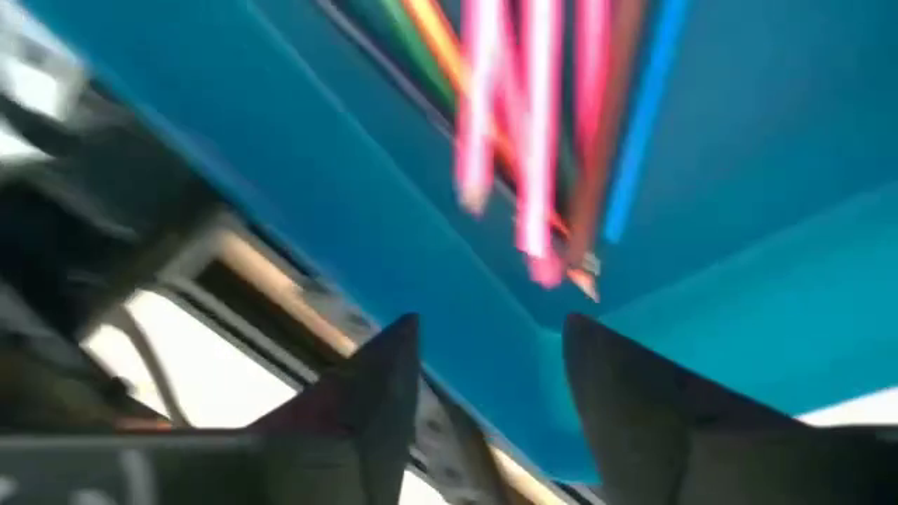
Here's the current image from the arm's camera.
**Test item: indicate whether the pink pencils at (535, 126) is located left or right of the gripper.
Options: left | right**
right

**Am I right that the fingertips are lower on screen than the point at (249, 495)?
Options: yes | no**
no

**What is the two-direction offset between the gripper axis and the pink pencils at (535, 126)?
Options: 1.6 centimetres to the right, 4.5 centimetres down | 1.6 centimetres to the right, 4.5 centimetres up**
1.6 centimetres to the right, 4.5 centimetres up

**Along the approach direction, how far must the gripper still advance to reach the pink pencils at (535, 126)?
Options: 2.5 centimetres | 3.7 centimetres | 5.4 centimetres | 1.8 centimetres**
5.4 centimetres

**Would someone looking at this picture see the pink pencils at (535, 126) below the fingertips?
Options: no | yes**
no

